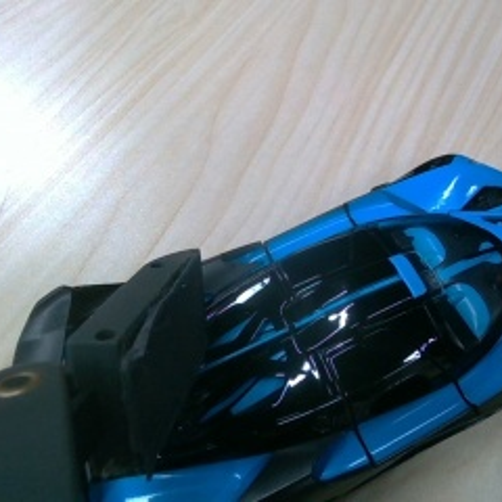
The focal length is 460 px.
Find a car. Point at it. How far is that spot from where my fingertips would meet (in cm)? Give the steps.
Where the fingertips would meet: at (354, 281), depth ≈ 11.4 cm
Car: at (360, 360), depth ≈ 10.2 cm
Ahead = object depth − fingertip depth = 10.2 − 11.4 = -1.2 cm
Right of the fingertips ≈ 0.0 cm
Down from the fingertips ≈ 1.7 cm
Total distance = √(ahead² + right² + down²) = √((-1.2)² + 0.0² + 1.7²) = 2.1 cm
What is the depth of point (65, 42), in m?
0.20
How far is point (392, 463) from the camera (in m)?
0.10
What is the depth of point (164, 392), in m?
0.07
